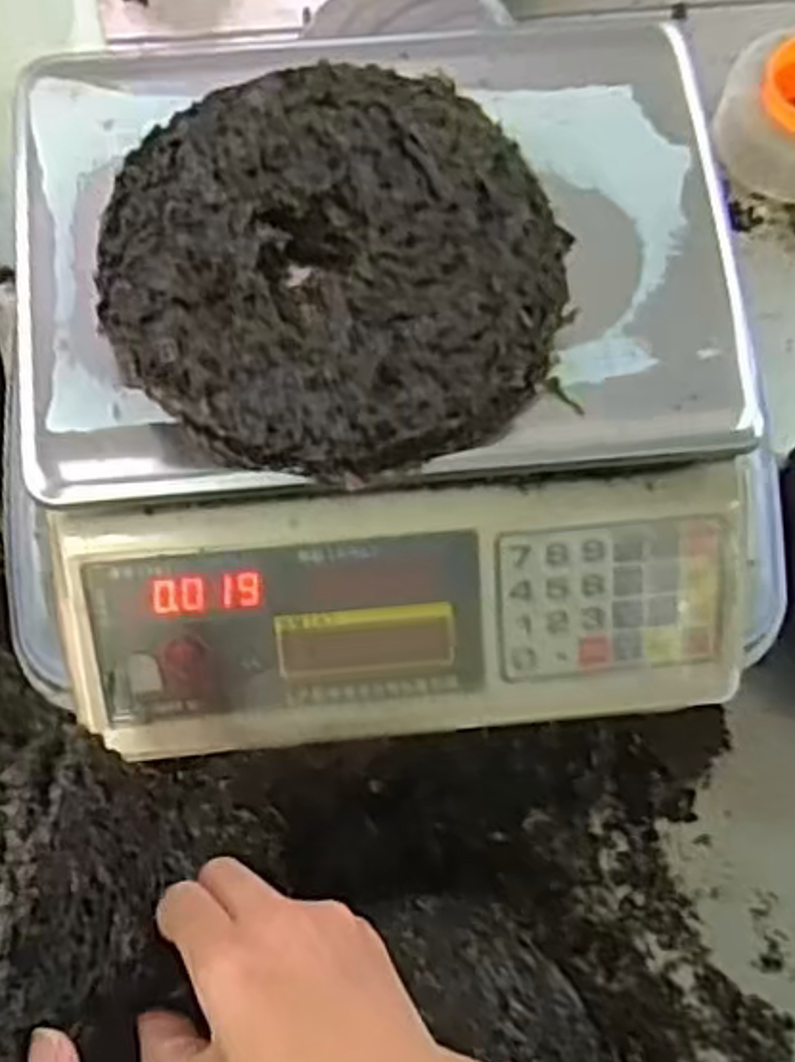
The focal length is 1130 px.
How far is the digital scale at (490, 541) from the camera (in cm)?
55.0
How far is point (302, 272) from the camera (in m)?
0.482
